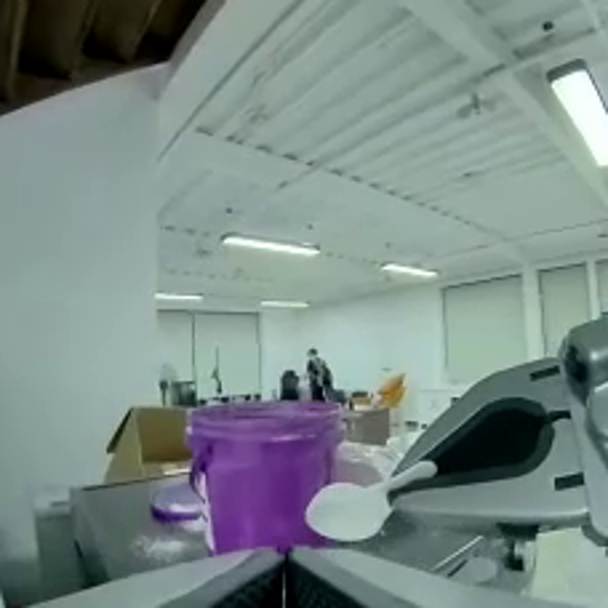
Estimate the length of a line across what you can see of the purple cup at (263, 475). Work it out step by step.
Real size ~ 13.4 cm
Edges: (193, 481), (332, 471)
Apparent size = sqrt((332 - 193)**2 + (481 - 471)**2) = 139 px
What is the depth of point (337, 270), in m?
4.76
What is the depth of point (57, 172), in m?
1.44
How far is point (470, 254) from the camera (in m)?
4.58
